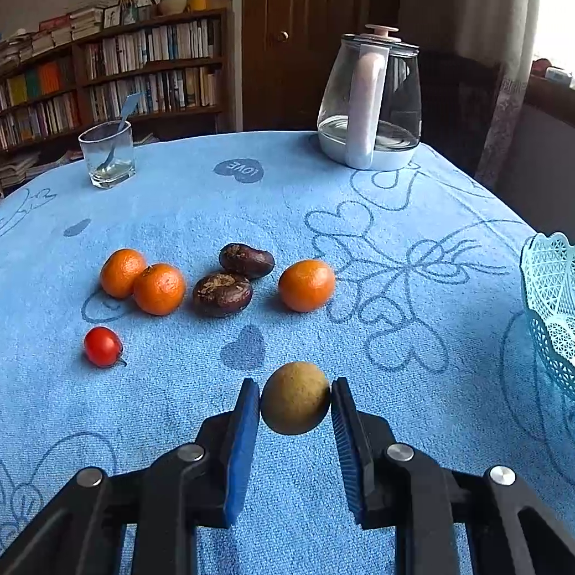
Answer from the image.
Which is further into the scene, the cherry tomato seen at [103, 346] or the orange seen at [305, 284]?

the orange

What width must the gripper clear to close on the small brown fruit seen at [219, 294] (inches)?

1.7in

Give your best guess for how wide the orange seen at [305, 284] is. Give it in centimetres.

4.2cm

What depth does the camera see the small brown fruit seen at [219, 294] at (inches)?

9.0in

